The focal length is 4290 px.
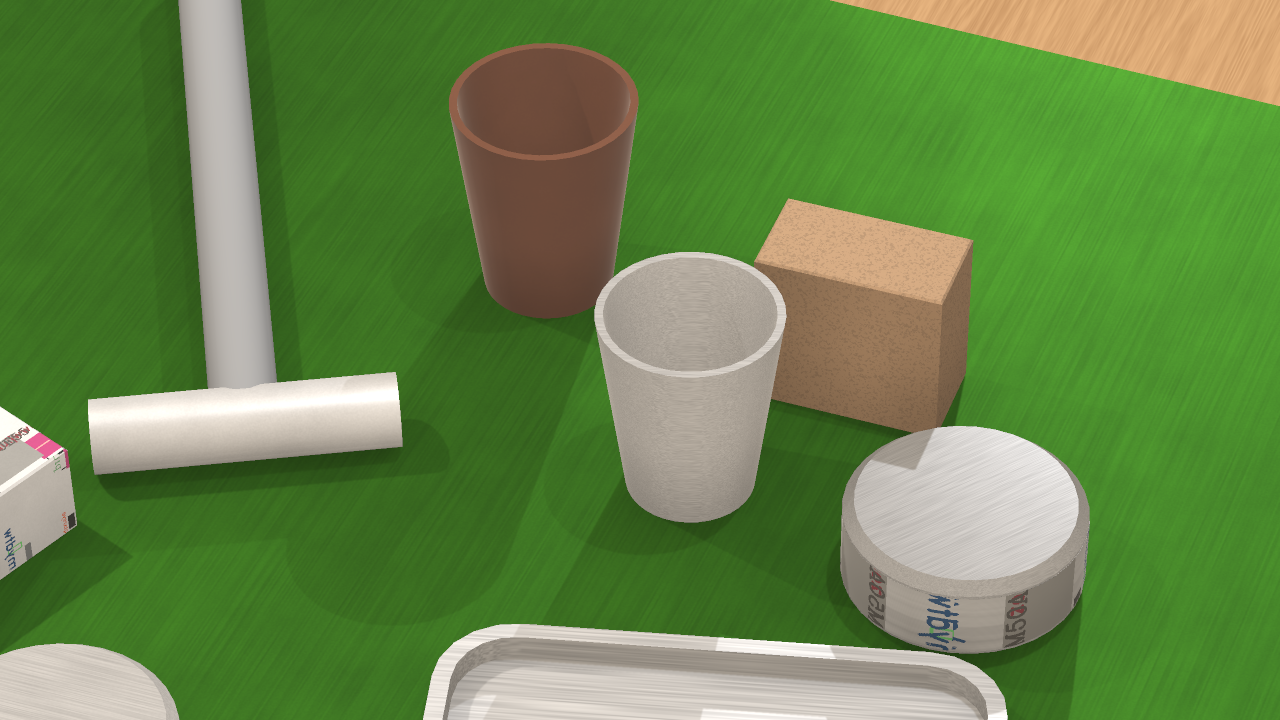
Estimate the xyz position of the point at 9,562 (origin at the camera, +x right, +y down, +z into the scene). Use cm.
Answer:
(-22.0, 7.1, 149.3)

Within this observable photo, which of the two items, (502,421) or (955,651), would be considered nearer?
(955,651)

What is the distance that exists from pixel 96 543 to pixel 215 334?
3.77 inches

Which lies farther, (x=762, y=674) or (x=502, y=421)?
(x=502, y=421)

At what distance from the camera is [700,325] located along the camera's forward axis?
151.7cm

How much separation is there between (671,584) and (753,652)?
0.180 feet

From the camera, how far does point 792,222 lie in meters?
1.535

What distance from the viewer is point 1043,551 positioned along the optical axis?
57.11 inches

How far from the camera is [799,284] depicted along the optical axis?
152.0 centimetres

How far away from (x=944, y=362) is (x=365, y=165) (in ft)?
0.873

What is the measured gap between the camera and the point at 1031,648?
4.807 feet

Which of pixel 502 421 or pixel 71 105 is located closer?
pixel 502 421

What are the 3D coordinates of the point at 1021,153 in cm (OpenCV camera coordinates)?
(14.8, -8.0, 166.7)

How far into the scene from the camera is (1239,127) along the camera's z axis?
167.8 centimetres

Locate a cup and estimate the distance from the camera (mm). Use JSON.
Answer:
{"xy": [545, 171], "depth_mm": 1537}

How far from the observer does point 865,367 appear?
153.4 centimetres

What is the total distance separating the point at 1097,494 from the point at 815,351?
0.370 feet

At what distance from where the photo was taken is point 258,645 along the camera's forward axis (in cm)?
146.9
